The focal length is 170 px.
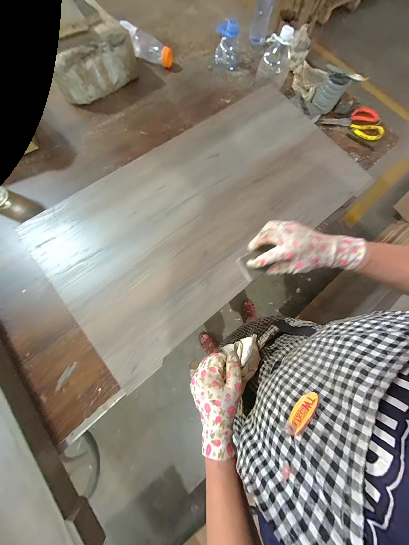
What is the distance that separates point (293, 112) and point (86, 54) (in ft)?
1.731

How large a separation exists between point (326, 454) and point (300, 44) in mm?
965

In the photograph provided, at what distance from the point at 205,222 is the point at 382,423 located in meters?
0.355

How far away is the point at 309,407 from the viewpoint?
170mm

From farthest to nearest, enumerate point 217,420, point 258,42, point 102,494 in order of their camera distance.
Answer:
point 102,494
point 258,42
point 217,420

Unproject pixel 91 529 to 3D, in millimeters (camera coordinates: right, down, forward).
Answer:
(-193, 437, 295)

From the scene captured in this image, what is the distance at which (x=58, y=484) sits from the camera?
29.9cm

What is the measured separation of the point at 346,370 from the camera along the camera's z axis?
17.4 cm

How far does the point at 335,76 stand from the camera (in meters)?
0.512

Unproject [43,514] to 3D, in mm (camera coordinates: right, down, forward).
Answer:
(-259, 388, 278)

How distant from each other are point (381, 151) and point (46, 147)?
38.24 inches

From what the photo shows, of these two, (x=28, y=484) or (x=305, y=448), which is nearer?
(x=305, y=448)

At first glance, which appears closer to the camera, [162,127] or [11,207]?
[11,207]

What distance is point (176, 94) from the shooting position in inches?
21.43

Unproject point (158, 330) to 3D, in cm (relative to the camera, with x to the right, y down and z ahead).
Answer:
(-8.4, 10.7, 31.8)

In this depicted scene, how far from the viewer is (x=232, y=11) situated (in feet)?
2.026

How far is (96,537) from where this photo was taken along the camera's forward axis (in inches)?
11.53

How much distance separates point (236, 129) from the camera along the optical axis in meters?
0.430

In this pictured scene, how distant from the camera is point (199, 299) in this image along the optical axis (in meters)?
0.340

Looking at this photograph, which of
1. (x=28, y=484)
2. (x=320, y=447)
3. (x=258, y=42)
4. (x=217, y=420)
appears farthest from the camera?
(x=258, y=42)

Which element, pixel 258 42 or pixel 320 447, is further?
pixel 258 42

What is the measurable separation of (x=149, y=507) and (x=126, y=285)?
1.537m

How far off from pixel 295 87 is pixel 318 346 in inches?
31.20
